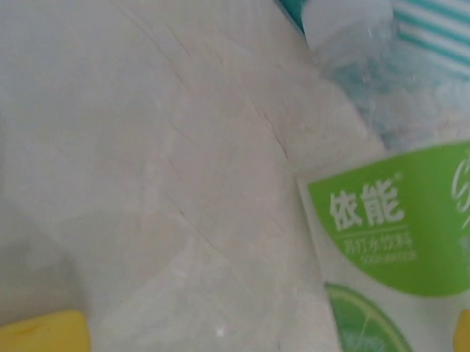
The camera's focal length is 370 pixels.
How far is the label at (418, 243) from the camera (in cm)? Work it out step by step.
Real span ~ 4.5 cm
Edge pixels: (394, 156), (433, 295)
Span in the image = sqrt((433 - 394)**2 + (295 - 156)**2) = 144 px
Distance = focal length * real span / span in the image = 370 * 4.5 / 144 = 11.6 cm
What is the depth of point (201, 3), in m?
0.12
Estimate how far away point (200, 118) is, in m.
0.12
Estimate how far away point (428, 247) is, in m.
0.11
